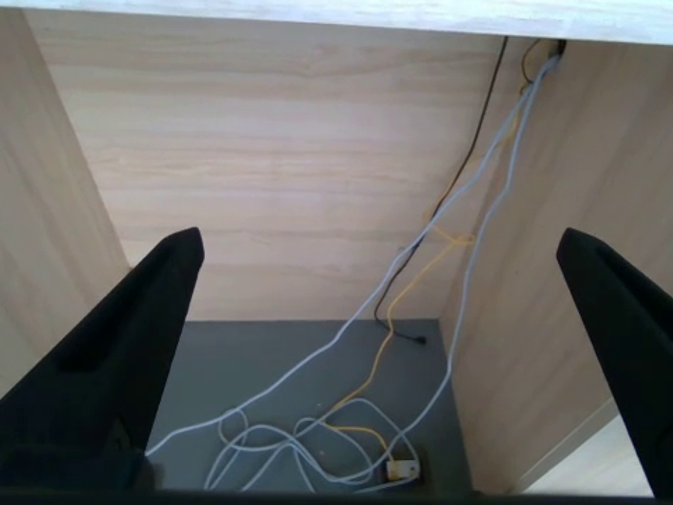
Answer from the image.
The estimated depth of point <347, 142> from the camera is 793 mm.
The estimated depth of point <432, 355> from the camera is 1098 mm.
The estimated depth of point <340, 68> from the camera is 702 mm.
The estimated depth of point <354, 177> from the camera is 843 mm.
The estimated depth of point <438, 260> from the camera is 1006 mm.
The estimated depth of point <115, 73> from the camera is 686 mm.
